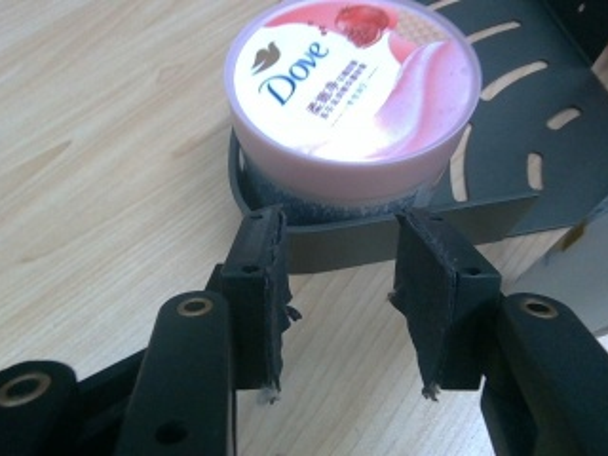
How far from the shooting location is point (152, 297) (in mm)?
189

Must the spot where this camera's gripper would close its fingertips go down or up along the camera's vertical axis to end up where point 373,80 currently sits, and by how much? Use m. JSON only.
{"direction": "up", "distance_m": 0.062}

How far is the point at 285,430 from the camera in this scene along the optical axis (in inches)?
6.35

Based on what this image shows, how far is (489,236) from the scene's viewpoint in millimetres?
190

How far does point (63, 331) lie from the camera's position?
18.3 centimetres

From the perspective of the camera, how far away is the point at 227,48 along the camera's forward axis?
0.273 meters

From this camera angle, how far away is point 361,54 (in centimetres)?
15.9

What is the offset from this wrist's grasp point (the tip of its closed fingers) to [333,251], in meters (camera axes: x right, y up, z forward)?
(0.003, -0.002, 0.059)

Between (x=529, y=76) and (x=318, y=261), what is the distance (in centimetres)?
18.4

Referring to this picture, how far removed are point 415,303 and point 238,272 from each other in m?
0.040

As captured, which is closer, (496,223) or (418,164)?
(418,164)

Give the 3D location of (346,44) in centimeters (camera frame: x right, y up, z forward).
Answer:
(1.7, 7.2, 16.2)

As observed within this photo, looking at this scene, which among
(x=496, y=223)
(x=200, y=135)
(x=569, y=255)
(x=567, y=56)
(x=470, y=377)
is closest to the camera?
(x=470, y=377)

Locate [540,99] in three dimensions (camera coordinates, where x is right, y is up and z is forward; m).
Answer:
(0.139, 0.076, 0.241)

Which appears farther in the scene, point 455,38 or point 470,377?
point 455,38

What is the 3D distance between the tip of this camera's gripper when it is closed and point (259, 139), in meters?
0.053

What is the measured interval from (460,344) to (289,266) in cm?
11.4

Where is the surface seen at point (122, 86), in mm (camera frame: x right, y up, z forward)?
(-114, 89, 257)

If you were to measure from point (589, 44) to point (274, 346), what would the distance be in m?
0.282

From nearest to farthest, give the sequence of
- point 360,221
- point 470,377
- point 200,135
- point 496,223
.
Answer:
point 470,377, point 360,221, point 496,223, point 200,135

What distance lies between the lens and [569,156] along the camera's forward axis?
22.1 centimetres

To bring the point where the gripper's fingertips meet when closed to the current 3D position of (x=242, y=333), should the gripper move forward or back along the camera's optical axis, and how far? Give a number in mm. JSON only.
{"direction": "back", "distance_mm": 38}

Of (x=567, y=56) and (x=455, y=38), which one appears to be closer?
(x=455, y=38)

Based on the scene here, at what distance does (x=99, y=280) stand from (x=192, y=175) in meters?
0.070

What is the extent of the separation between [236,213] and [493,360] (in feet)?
0.514

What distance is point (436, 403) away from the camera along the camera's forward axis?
164 mm

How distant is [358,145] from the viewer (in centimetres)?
13.7
